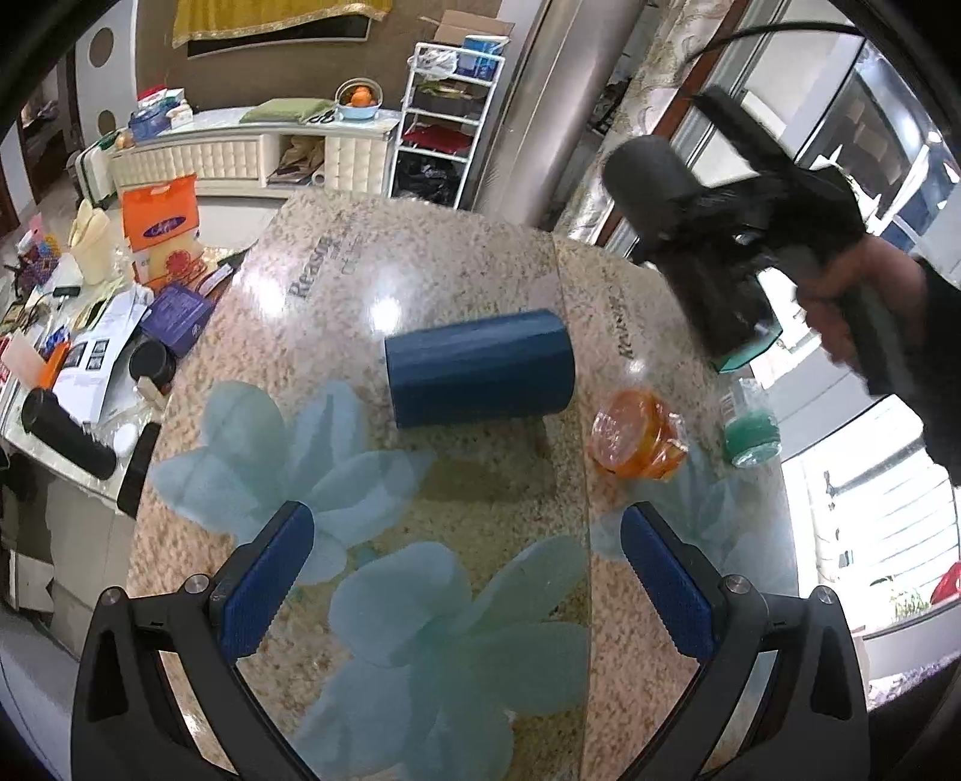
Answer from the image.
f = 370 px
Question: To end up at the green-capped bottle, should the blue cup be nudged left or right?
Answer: right

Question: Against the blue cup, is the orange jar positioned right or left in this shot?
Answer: right

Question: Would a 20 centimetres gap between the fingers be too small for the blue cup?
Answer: no

